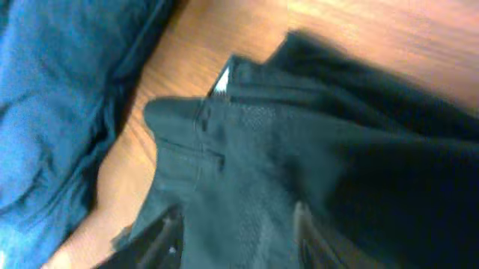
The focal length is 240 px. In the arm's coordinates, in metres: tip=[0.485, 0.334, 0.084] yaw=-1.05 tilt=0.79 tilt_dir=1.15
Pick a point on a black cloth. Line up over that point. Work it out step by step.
Black cloth: pixel (314, 149)
Going straight down, the gripper lands at: (299, 204)
Gap right in the picture ≈ 0.014 m
Gap up in the picture ≈ 0.036 m
Picture right, in the arm's axes = (cos(yaw), sin(yaw)) = (cos(-1.05), sin(-1.05)) = (0.498, -0.867)
Picture up, in the arm's axes = (-sin(yaw), cos(yaw)) = (0.867, 0.498)
Move = gap right × picture right + gap up × picture up = 0.014 × (0.498, -0.867) + 0.036 × (0.867, 0.498) = (0.038, 0.006) m
Target = tip + move = (0.485, 0.334) + (0.038, 0.006) = (0.523, 0.340) m
Length of the move = √(0.038² + 0.006²) = 0.038 m
Lined up before moving (within 0.02 m)? 0.038 ≥ 0.02, so no
